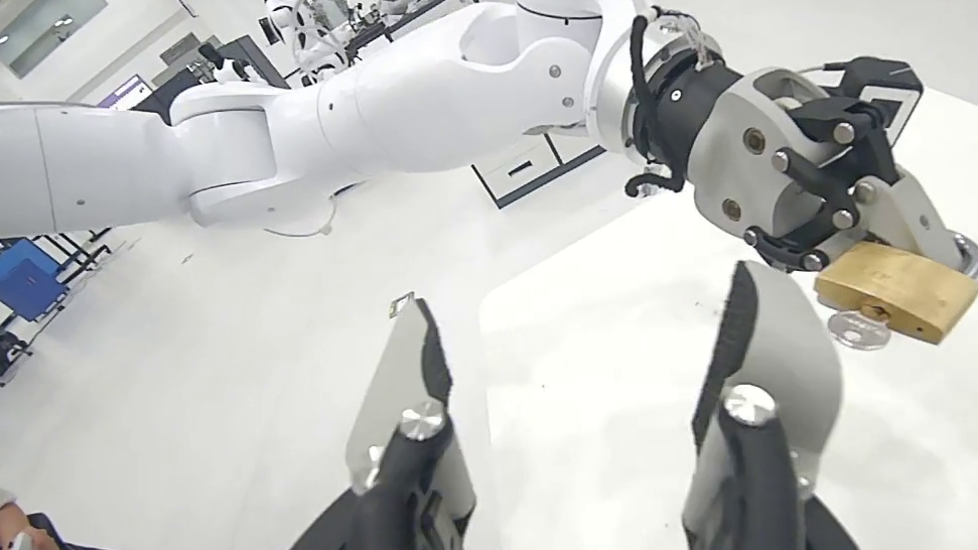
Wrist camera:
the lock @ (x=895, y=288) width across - 2.8 centimetres
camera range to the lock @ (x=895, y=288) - 16.7 centimetres
